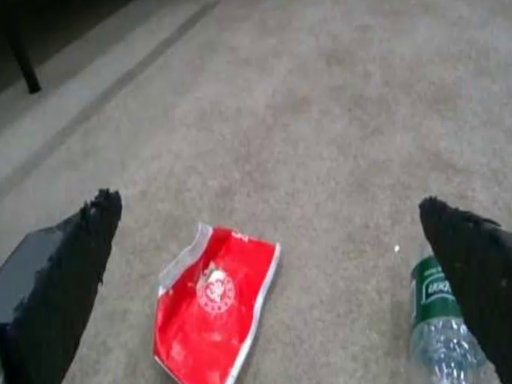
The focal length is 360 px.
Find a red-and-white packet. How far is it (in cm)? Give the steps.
Pixel: (215, 286)
Endpoints: (157, 304), (254, 334)
Size in pixels = sqrt((254 - 157)^2 + (334 - 304)^2) = 102 px
Actual size: about 9.5 cm
Distance from the camera = focal length * actual size / size in pixels = 360 * 9.5 / 102 = 33.5 cm
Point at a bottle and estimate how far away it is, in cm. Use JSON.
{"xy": [451, 371], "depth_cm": 27.7}
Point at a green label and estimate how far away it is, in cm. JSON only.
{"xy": [433, 297], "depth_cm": 30.4}
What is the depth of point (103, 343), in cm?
38.7
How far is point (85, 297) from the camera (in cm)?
9.7
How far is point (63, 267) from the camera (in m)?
0.087
